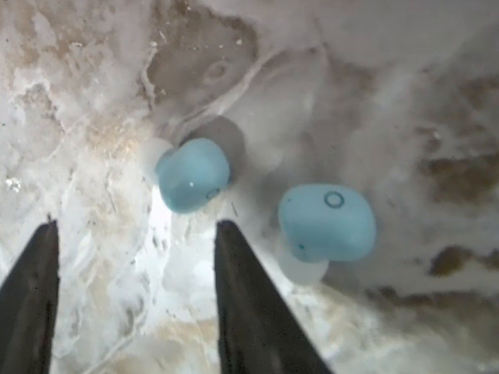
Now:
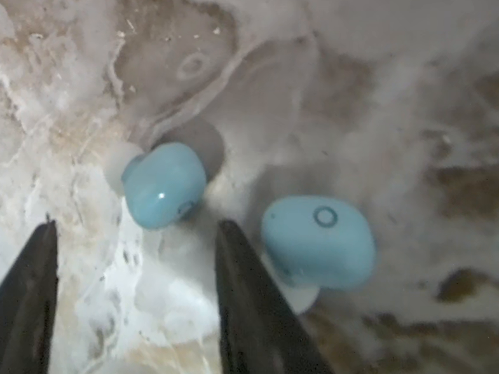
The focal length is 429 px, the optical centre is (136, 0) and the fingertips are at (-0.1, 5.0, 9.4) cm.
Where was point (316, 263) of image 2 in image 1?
[326, 240]
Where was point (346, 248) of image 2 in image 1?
[351, 227]
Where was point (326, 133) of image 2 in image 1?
[334, 129]
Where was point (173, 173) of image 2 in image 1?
[200, 165]
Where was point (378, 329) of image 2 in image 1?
[379, 300]
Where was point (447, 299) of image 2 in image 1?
[438, 273]
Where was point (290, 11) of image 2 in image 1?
[303, 25]
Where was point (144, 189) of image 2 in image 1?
[174, 179]
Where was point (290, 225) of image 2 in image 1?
[303, 208]
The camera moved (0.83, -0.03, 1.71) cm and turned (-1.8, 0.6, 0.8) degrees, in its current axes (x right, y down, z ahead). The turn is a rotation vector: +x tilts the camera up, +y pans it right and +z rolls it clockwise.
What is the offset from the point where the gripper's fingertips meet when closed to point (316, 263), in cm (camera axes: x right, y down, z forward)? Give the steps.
In image 1: (326, 240)
Lens distortion: small
With the camera's turn undone = (326, 240) rotated by (1.8, -0.6, -0.8) degrees = (321, 219)
Parallax in y = 219 - 263 = -44 px
Pixels from centre = 219 - 0 = 219 px
Depth = (focal length * move down - pixels from centre * move ahead) / parallax = (429 * (-0.03) - 219 * 1.71) / (-44) = (-12.87 - 374.49) / (-44) = -387.36 / (-44) = 8.8 cm
Right of the camera ~ 3.7 cm
Down from the camera ~ 5.1 cm
Offset = (right, down, depth) - fingertips = (3.7, 5.1, 8.8) - (-0.1, 5.0, 9.4) = (3.8, 0.1, -0.6) cm
Is that point where the fingertips would close? maybe
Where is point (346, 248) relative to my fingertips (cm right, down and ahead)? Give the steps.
In image 1: (351, 227)
Lens distortion: small
With the camera's turn undone = (351, 227) rotated by (1.8, -0.6, -0.8) degrees = (345, 206)
Parallax in y = 206 - 248 = -42 px
Pixels from centre = 206 - 0 = 206 px
Depth = (focal length * move down - pixels from centre * move ahead) / parallax = (429 * (-0.03) - 206 * 1.71) / (-42) = (-12.87 - 352.26) / (-42) = -365.13 / (-42) = 8.7 cm
Right of the camera ~ 4.3 cm
Down from the camera ~ 4.7 cm
Offset = (right, down, depth) - fingertips = (4.3, 4.7, 8.7) - (-0.1, 5.0, 9.4) = (4.4, -0.3, -0.7) cm
Is that point where the fingertips would close? maybe
